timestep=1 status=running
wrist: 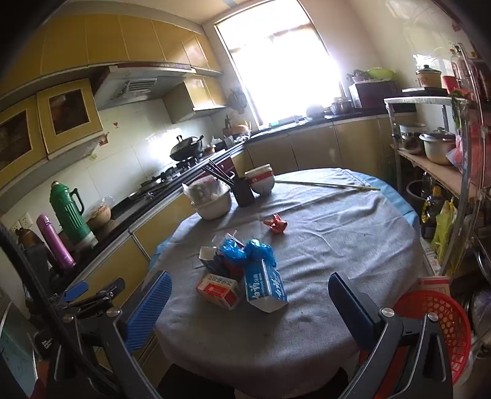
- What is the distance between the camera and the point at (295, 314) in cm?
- ~28.4 cm
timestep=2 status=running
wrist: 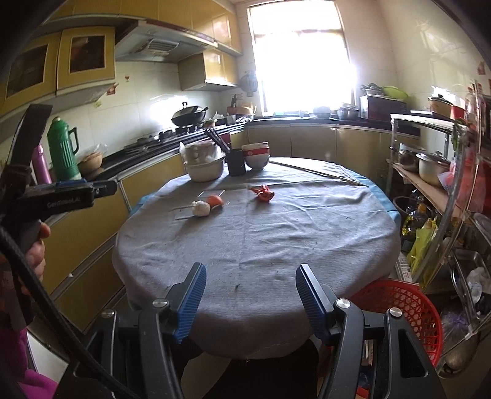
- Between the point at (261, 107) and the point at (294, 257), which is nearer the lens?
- The point at (294, 257)
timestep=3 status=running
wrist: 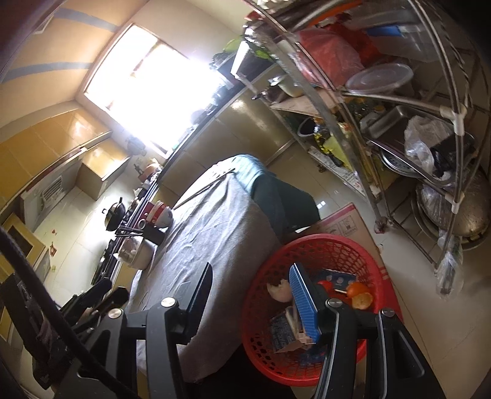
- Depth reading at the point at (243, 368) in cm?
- ~28.0 cm
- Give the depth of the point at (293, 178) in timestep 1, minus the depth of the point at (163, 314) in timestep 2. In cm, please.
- 77.7 cm
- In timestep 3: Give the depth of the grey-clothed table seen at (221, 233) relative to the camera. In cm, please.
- ~42.4 cm
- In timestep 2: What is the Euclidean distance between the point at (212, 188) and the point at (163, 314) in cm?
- ~62.1 cm
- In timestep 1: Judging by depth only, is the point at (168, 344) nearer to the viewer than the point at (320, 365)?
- No
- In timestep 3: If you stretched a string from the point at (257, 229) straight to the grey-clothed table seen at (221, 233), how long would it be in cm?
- ~10.5 cm
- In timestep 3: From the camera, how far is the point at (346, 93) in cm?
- ~31.5 cm
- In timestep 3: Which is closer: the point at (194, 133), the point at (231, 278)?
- The point at (231, 278)
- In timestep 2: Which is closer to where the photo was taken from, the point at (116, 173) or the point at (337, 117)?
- The point at (116, 173)
